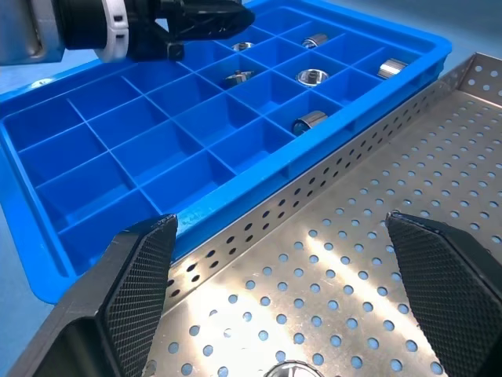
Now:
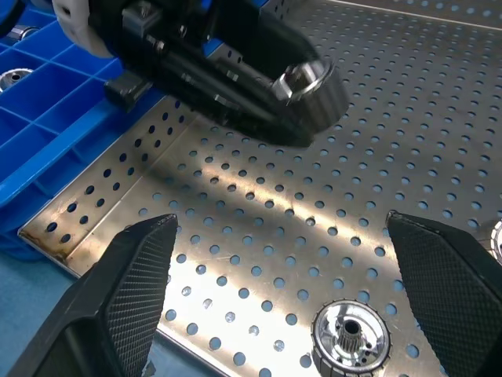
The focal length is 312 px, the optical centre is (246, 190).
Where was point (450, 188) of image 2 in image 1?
out of view
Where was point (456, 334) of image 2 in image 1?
on the gripper
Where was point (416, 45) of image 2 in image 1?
out of view
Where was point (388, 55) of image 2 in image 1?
out of view
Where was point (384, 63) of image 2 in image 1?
out of view
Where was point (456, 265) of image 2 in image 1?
on the gripper
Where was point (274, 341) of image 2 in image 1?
out of view
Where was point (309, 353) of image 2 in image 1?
out of view
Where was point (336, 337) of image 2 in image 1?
out of view
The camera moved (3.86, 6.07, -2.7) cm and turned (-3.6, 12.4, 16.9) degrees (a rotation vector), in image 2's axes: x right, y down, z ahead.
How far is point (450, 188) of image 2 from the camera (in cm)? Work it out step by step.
In image 1: out of view, so can't triangulate
Depth ≈ 22.3 cm
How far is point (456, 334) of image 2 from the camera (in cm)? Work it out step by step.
In image 1: it moves with the camera, so can't triangulate
Depth ≈ 6.9 cm
